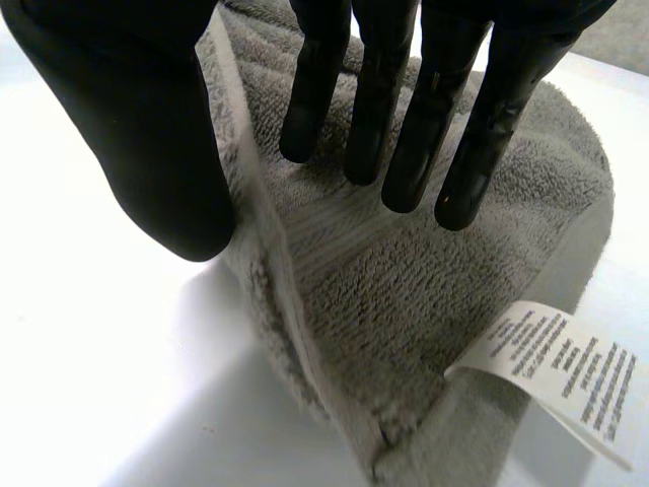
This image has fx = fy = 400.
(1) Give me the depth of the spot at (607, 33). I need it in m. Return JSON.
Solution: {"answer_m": 0.558}
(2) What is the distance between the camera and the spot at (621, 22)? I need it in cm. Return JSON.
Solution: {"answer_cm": 54.6}
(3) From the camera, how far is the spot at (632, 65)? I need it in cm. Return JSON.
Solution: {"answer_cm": 55.8}
